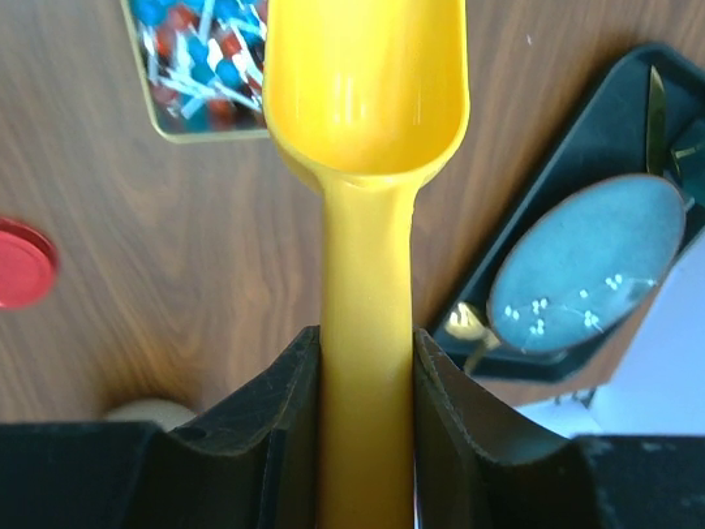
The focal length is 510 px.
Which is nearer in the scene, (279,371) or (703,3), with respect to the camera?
(279,371)

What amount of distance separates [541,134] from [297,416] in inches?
14.88

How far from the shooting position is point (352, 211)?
4.31 inches

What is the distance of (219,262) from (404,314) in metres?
0.295

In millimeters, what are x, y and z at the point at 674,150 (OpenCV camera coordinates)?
(287, -102, 445)

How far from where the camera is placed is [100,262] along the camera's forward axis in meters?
0.360

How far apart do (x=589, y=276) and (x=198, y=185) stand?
0.392 meters

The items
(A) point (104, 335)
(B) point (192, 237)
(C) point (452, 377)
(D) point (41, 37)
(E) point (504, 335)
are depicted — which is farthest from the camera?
(E) point (504, 335)

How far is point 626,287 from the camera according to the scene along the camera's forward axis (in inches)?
21.13

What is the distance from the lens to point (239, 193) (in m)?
0.359

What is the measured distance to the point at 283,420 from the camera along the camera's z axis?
81 millimetres

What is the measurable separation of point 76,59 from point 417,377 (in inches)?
10.81

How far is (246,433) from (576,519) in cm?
5.2

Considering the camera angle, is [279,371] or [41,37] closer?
[279,371]

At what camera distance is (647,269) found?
522mm

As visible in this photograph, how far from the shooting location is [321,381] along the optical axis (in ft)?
0.374

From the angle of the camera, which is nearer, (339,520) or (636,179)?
(339,520)

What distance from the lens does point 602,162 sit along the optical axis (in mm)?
438

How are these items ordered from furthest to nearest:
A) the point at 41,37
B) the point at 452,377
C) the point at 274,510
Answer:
1. the point at 41,37
2. the point at 452,377
3. the point at 274,510

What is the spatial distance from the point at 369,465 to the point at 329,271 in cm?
4.3

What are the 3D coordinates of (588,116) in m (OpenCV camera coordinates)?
(0.189, -0.118, 0.403)

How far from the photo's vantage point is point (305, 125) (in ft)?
0.399

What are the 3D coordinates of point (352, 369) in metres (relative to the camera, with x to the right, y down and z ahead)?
(0.000, 0.023, 0.113)
